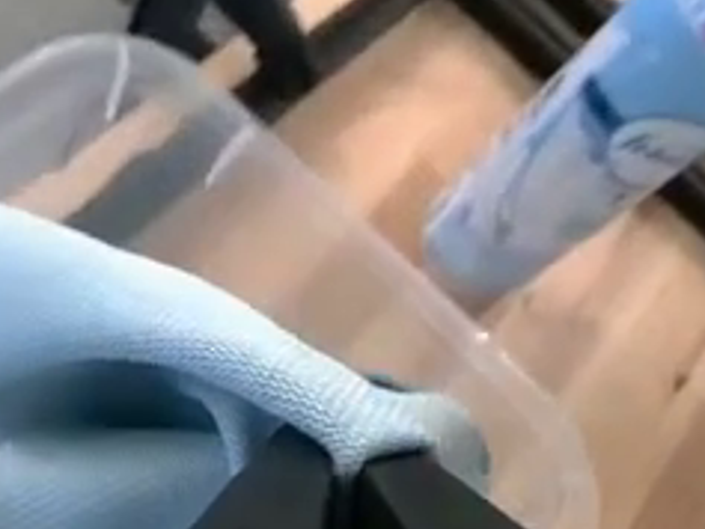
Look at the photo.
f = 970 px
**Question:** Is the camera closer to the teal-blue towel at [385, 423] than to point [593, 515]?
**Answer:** Yep

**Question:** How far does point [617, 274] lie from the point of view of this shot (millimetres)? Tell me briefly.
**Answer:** Relative to the camera, point [617, 274] sits at a depth of 491 mm.

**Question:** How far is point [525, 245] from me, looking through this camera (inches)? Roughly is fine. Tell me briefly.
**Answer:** From the viewpoint of this photo, point [525, 245] is 17 in away.

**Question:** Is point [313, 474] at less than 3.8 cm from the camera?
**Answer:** Nope

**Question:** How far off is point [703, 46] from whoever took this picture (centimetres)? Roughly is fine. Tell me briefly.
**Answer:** The z-distance from the camera to point [703, 46] is 33 cm.

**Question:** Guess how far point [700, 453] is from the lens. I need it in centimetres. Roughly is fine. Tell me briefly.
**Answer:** The range from the camera to point [700, 453] is 46 cm.

